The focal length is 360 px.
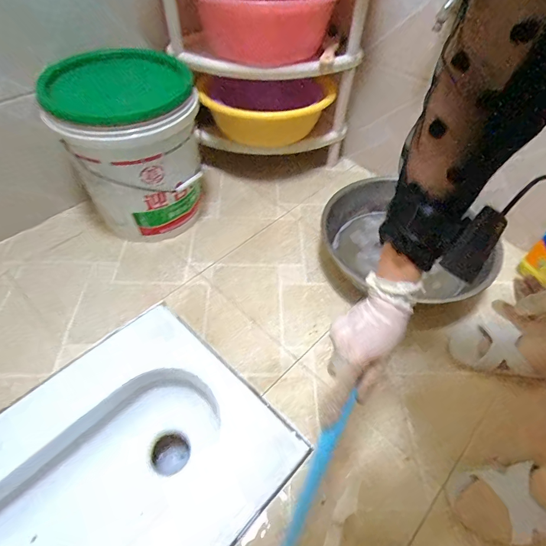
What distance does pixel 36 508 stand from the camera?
0.612 metres

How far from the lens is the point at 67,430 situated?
0.593 metres

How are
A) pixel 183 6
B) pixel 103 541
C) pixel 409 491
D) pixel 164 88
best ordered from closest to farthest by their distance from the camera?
1. pixel 409 491
2. pixel 103 541
3. pixel 183 6
4. pixel 164 88

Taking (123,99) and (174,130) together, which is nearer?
(174,130)

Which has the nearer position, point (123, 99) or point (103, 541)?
point (103, 541)

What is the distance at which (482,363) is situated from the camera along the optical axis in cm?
66.6

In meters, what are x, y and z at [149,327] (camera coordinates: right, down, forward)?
(-0.245, 0.107, 0.719)

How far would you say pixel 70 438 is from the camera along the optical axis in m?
0.606

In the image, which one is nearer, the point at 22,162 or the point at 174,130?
the point at 174,130

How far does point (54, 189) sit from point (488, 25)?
0.903 m

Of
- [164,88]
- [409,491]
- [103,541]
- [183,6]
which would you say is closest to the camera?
[409,491]

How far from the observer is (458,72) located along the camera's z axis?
29.2 cm

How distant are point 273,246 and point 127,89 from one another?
46.9 centimetres

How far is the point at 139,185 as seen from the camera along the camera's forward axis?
28.16 inches

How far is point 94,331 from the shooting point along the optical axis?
69.9 cm

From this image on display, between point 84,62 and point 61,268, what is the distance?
412mm

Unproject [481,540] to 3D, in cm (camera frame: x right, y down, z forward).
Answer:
(28.6, 36.8, 49.7)

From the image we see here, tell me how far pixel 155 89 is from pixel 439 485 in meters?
0.958

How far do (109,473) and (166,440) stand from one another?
0.373 ft

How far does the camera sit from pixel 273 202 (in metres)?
0.957

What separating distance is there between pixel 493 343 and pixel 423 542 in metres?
0.364

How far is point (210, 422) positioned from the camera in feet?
2.472

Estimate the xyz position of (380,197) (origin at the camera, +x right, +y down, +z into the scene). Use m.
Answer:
(0.257, -0.181, 0.869)
